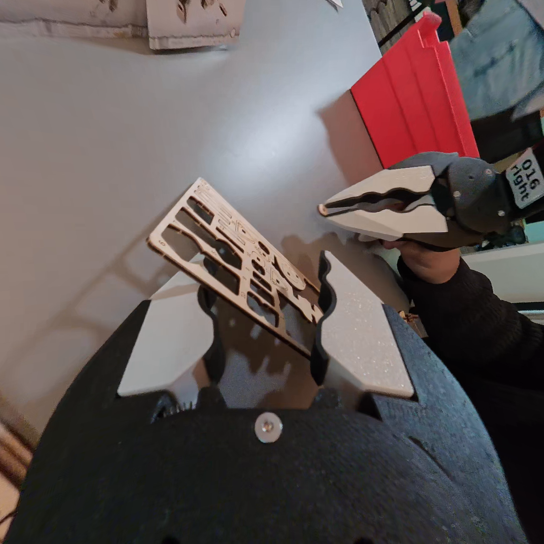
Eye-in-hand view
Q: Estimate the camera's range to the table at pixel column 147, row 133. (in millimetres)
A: 138
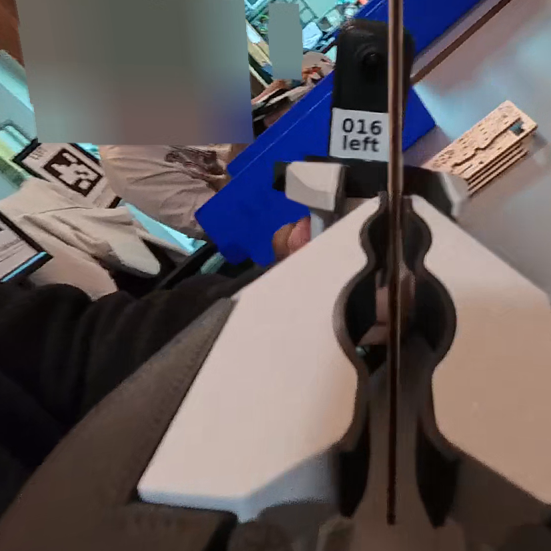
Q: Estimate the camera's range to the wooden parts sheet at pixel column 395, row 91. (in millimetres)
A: 129
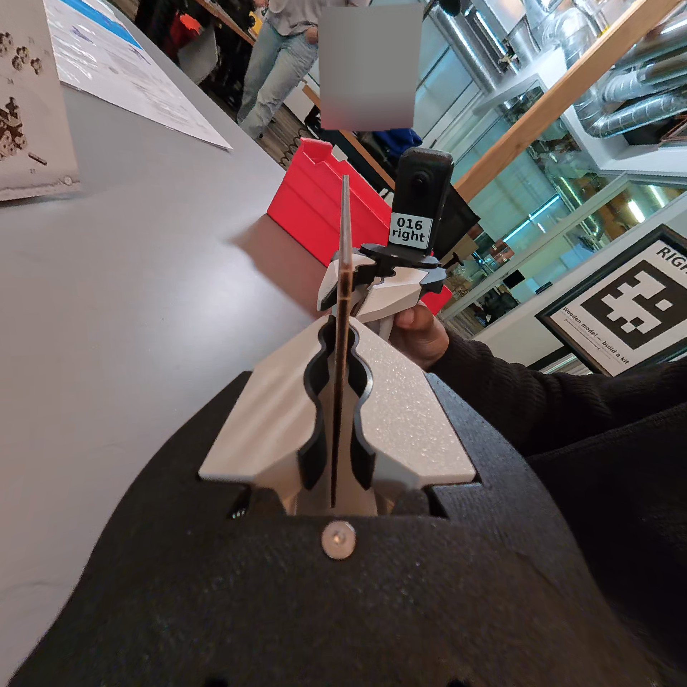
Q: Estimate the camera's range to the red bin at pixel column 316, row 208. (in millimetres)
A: 381
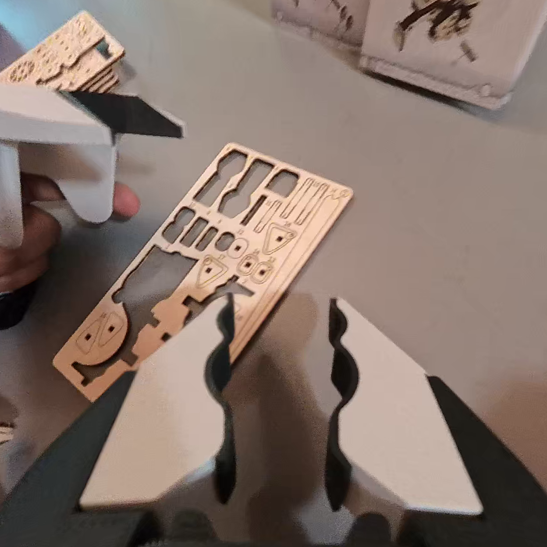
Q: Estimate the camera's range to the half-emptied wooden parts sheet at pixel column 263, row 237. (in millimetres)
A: 196
